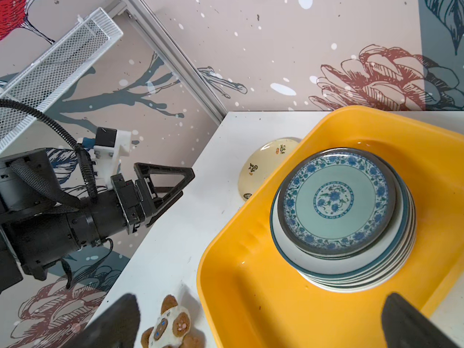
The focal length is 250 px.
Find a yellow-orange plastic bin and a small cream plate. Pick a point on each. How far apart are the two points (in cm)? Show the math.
Yellow-orange plastic bin: at (297, 335), depth: about 31.4 cm
Small cream plate: at (268, 157), depth: about 52.6 cm
Difference across the image: about 21.9 cm
Depth difference = 52.6 - 31.4 = 21.2 cm
Distance = sqrt(difference across the image^2 + depth difference^2) = sqrt(21.9^2 + 21.2^2) = 30.5 cm
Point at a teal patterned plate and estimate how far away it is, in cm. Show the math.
Pixel: (336, 197)
Opposite edges: (295, 244), (378, 161)
Apparent span = sqrt((378 - 295)^2 + (244 - 161)^2) = 117 px
True span: about 14.9 cm
Distance from the camera = focal length * true span / apparent span = 250 * 14.9 / 117 = 31.8 cm
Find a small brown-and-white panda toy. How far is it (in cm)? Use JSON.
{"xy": [165, 338], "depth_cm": 37.2}
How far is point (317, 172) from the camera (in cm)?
37.3
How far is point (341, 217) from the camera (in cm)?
31.7
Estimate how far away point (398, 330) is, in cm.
8.3
